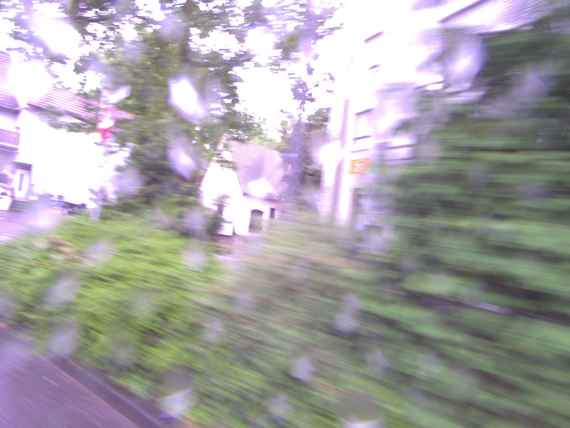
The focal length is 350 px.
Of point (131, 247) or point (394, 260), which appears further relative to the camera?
point (131, 247)

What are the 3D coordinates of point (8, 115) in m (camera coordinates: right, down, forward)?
(-19.83, -6.78, 25.60)

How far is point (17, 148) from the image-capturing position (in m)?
24.9

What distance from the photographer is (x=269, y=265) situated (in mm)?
21178

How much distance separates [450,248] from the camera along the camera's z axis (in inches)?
72.6

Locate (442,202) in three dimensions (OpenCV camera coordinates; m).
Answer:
(0.96, -0.07, 2.13)

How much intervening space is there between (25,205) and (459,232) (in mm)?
28963

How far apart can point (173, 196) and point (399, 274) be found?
509cm

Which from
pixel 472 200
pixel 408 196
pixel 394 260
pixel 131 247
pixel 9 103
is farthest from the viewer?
pixel 9 103

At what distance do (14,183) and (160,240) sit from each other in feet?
93.8

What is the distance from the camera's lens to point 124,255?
3.90 m

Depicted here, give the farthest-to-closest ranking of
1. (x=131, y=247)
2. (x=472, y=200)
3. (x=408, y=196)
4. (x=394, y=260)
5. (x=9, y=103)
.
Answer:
(x=9, y=103), (x=131, y=247), (x=394, y=260), (x=408, y=196), (x=472, y=200)

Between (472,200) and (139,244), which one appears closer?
(472,200)

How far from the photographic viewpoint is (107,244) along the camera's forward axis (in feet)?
13.1

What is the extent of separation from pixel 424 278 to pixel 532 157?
847 mm

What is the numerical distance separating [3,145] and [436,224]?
30.4 m

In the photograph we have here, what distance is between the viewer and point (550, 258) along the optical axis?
59.5 inches

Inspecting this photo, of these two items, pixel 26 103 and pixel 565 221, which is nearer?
pixel 565 221

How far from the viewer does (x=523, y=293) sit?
163 centimetres

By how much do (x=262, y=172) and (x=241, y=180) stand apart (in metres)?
3.76

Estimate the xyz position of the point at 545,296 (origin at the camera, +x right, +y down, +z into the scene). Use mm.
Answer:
(1111, 341, 1482)

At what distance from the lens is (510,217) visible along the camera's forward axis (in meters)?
1.71

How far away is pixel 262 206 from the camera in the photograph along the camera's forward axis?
36.1 metres
